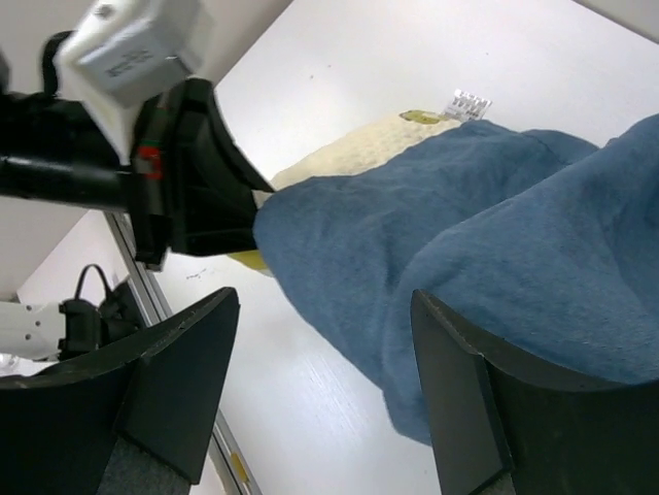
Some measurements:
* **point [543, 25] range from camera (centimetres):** 49.3
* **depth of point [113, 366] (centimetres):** 7.6
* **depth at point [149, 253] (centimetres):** 23.8
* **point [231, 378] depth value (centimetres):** 56.9
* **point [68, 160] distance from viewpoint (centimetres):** 20.1
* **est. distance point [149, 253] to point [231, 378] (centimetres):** 38.1
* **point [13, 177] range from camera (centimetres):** 20.2
